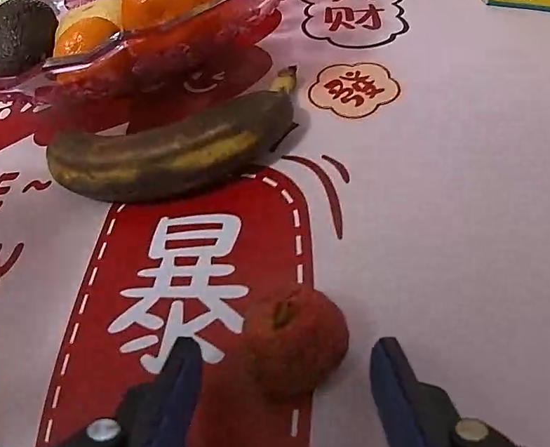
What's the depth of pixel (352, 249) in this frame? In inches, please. I'd estimate 6in.
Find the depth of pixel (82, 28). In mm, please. It's 185mm away.
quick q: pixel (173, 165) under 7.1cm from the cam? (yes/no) No
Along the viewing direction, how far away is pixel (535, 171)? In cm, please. Close to 16cm.
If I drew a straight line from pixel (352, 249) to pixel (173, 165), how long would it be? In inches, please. ~3in
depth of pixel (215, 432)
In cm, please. The depth is 12cm.
